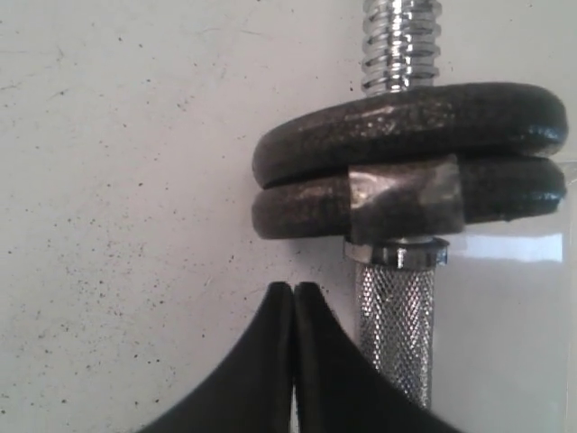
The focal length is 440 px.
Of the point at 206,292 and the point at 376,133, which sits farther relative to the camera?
the point at 206,292

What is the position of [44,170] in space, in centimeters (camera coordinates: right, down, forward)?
(-6.9, -0.7, 12.8)

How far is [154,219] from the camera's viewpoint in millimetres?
146

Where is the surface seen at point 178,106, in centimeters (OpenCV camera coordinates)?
(-3.7, -3.0, 15.0)

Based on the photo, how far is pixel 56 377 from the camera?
5.22 inches

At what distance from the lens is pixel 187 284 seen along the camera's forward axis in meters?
0.15

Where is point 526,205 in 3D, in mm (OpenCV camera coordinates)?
(58, 2, 108)

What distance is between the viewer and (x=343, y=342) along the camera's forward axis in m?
0.08

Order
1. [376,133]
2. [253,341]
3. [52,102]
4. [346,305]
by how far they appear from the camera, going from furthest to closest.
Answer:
[346,305], [52,102], [376,133], [253,341]

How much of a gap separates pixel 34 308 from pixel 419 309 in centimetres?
11.3

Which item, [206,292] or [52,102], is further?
[206,292]

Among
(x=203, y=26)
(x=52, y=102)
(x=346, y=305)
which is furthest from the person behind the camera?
(x=346, y=305)

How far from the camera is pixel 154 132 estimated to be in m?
0.15

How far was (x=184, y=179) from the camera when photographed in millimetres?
152

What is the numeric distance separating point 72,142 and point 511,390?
29.0 centimetres

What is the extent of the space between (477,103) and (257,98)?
8.7 cm

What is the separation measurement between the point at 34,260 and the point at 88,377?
40mm

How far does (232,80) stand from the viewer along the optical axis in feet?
0.53

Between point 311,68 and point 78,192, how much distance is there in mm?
103

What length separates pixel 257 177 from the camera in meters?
0.13

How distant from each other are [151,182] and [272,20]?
8.0 centimetres

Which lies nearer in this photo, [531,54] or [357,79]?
[357,79]

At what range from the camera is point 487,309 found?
0.869 feet
